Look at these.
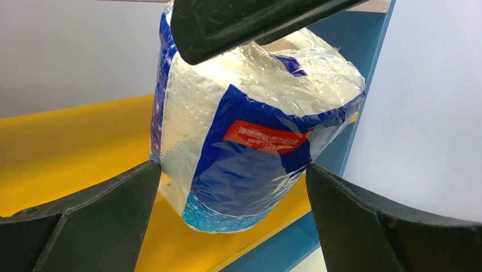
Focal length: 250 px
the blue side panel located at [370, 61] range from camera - 0.294 m.
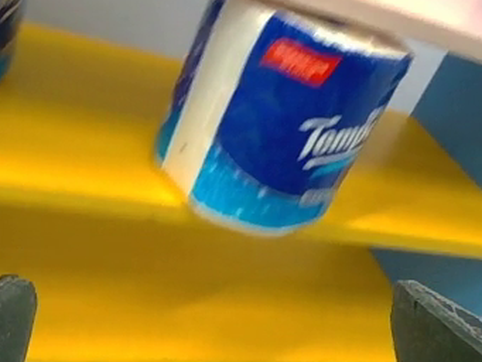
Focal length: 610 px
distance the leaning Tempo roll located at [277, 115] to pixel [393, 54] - 0.064 m.
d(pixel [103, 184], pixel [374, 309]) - 0.319 m.
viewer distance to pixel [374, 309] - 0.549 m.
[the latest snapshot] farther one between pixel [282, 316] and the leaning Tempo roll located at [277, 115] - Pixel [282, 316].
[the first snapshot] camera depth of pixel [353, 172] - 0.583 m.
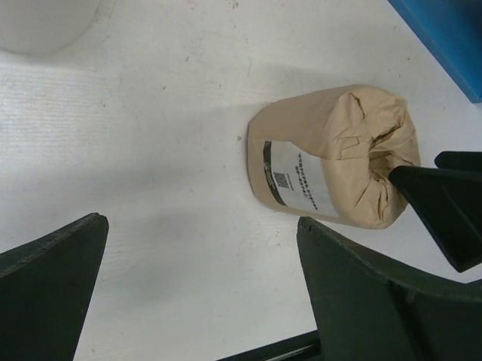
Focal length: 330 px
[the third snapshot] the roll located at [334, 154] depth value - 0.226 m.
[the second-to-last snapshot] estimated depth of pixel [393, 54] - 0.303 m.
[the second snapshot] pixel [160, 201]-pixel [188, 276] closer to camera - Pixel [160, 201].
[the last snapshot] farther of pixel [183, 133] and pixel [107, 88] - Pixel [183, 133].
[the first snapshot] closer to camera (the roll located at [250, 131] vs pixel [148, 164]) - The roll located at [250, 131].
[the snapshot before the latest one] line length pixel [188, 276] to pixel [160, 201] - 0.175 m.
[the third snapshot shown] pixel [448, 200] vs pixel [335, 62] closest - Pixel [448, 200].
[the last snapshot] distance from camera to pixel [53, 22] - 0.224 m.
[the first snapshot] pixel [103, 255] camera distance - 0.091 m.
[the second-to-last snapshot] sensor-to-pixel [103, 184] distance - 0.320 m.
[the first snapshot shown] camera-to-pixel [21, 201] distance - 0.156 m.
